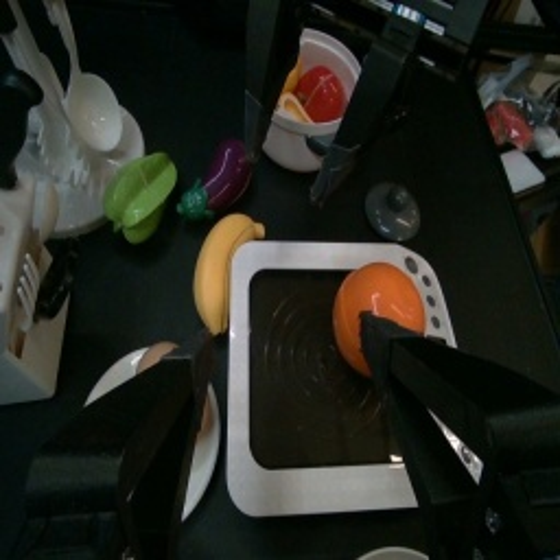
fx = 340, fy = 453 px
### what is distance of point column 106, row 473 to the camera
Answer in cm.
Somewhere near 6.9 cm.

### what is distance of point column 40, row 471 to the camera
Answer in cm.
Somewhere near 6.9 cm.

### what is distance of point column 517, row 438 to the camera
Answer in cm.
Somewhere near 7.2 cm.

